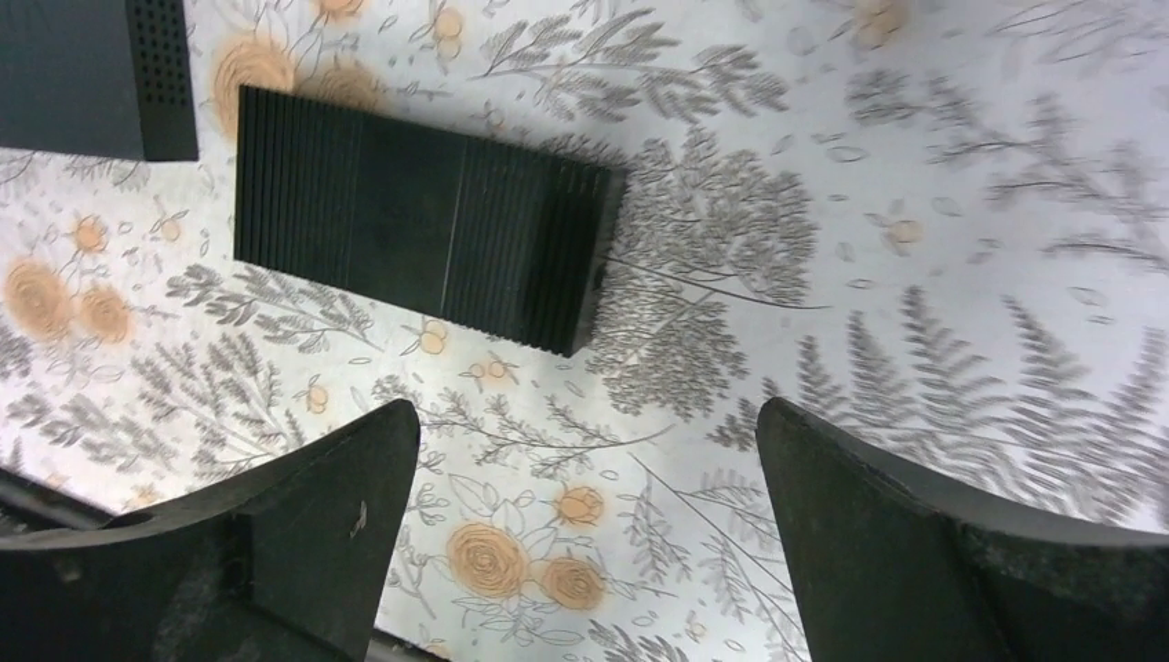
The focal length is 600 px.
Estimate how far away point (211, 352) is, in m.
0.278
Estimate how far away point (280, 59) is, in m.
0.234
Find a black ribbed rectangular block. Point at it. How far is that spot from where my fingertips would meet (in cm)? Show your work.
Where the fingertips would meet: at (586, 411), depth ≈ 14.9 cm
Black ribbed rectangular block: at (452, 224), depth ≈ 20.7 cm
Ahead = object depth − fingertip depth = 20.7 − 14.9 = 5.8 cm
Right of the fingertips ≈ -4.7 cm
Down from the fingertips ≈ -5.8 cm
Total distance = √(ahead² + right² + down²) = √(5.8² + (-4.7)² + (-5.8)²) = 9.5 cm
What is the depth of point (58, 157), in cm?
27.1
